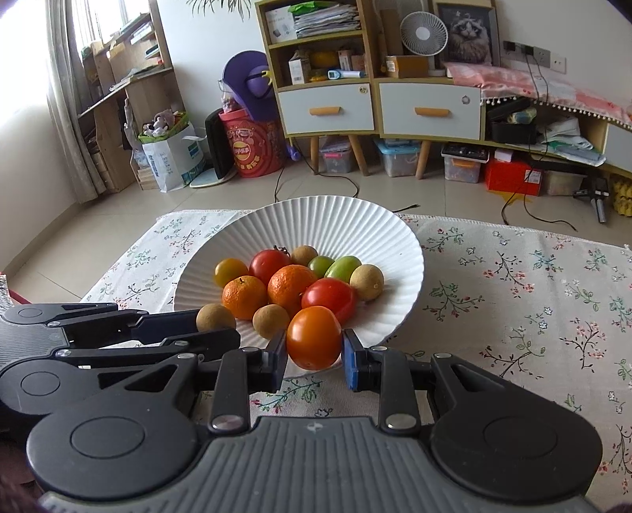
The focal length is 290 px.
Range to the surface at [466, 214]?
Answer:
33.5 inches
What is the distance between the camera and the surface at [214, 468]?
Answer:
1.6 inches
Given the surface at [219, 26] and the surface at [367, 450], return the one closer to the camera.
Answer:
the surface at [367, 450]
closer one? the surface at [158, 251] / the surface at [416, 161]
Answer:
the surface at [158, 251]
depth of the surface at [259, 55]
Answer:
40.6 inches
